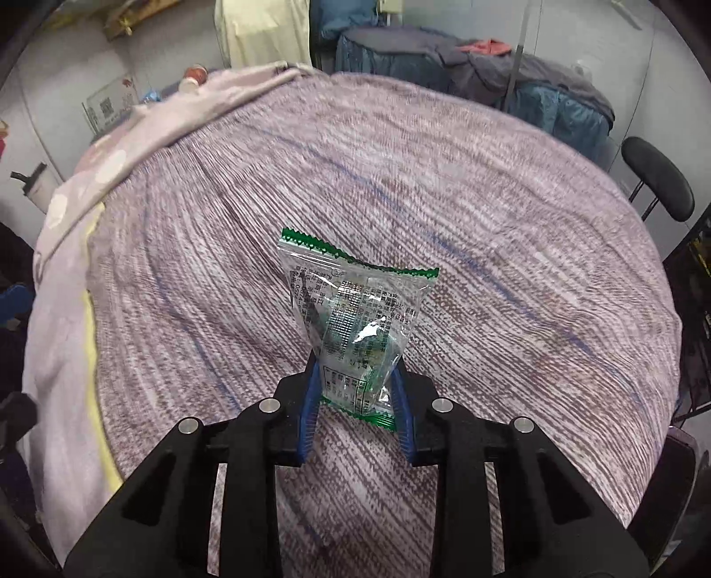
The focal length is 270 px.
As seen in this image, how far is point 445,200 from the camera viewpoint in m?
0.171

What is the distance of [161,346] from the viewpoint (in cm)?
14.2

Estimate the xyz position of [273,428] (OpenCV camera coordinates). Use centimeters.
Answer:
(-2.4, 4.1, 6.9)

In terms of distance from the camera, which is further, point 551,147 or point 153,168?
point 153,168

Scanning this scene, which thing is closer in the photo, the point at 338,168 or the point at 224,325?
the point at 224,325

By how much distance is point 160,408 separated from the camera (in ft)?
0.388

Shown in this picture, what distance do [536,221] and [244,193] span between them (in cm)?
22.3

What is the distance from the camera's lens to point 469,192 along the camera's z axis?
17.1 cm

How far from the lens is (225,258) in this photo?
0.178 meters

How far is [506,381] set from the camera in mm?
115

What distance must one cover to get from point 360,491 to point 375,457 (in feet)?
0.066

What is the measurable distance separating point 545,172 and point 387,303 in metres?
0.191

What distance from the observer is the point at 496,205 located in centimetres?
16.2

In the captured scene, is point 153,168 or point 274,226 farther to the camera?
point 153,168

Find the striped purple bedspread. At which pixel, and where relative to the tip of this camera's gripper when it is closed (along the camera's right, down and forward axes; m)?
[489,267], offset (0.075, -0.048, 0.015)

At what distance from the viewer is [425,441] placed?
65mm

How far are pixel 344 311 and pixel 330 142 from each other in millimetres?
196

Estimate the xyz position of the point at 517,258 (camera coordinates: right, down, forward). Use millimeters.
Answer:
(94, -17, 141)

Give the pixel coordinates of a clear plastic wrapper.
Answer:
[356,303]
